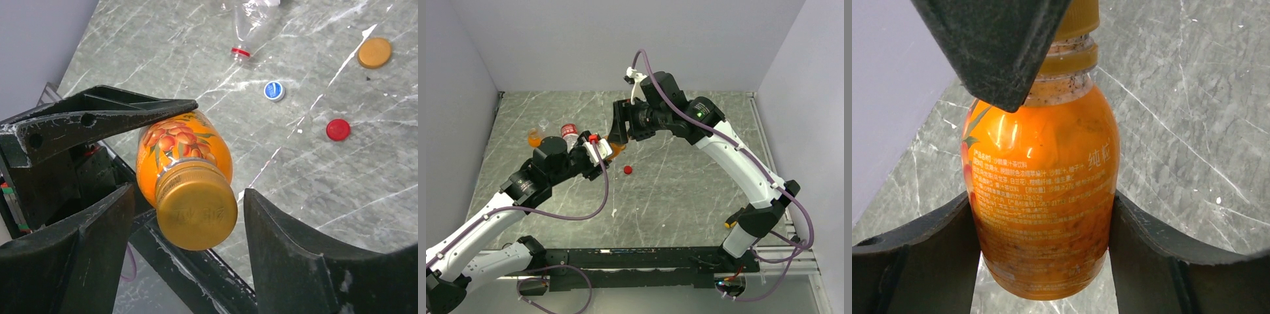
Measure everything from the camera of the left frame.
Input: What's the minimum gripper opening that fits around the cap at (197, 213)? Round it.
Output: 4 centimeters.
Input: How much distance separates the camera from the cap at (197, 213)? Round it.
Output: 14 centimeters.
